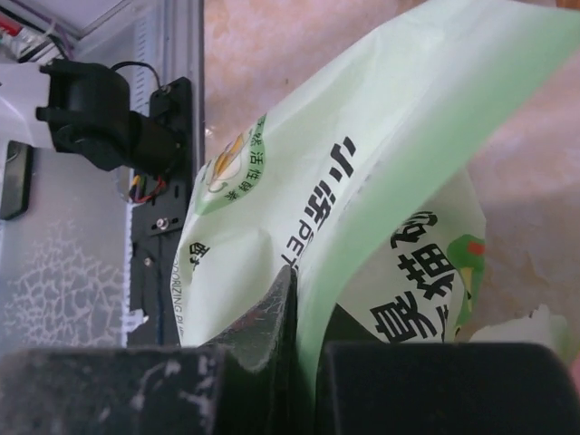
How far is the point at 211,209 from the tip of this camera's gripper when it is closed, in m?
0.042

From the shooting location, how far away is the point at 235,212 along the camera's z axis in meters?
0.148

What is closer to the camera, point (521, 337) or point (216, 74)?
point (521, 337)

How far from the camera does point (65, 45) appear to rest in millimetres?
690

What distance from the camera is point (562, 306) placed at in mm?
245

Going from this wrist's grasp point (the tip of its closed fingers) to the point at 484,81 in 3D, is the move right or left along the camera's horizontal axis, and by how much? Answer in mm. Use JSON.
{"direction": "right", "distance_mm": 29}

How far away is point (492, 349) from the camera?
34mm

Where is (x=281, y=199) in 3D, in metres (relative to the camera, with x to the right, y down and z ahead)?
(-0.003, -0.006, 0.136)

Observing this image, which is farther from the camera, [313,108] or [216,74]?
[216,74]

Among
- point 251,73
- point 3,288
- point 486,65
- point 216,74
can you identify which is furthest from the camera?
point 3,288

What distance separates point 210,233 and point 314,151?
0.184ft

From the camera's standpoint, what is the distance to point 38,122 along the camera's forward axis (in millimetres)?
356

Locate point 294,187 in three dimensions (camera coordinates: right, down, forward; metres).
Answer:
(0.002, -0.010, 0.132)

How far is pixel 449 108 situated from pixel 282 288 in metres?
0.070

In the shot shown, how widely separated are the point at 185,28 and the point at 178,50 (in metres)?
0.032

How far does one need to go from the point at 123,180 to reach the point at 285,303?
49.5 centimetres

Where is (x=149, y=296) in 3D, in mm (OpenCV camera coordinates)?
(-163, 92, 463)

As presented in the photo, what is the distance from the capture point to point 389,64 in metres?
0.104

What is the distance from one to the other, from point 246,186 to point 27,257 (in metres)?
0.643

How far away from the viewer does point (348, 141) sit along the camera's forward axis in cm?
11.3

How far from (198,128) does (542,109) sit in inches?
14.24

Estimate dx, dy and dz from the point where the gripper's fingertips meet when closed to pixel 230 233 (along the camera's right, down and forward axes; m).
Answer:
(-0.027, -0.015, 0.002)

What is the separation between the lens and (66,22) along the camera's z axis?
678 mm

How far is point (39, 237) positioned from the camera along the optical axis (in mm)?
632

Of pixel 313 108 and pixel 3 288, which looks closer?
pixel 313 108

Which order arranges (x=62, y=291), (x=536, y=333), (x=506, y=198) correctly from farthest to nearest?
(x=62, y=291)
(x=506, y=198)
(x=536, y=333)

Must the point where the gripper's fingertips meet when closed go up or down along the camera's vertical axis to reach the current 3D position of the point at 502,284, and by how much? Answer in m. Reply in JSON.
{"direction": "down", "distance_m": 0.026}
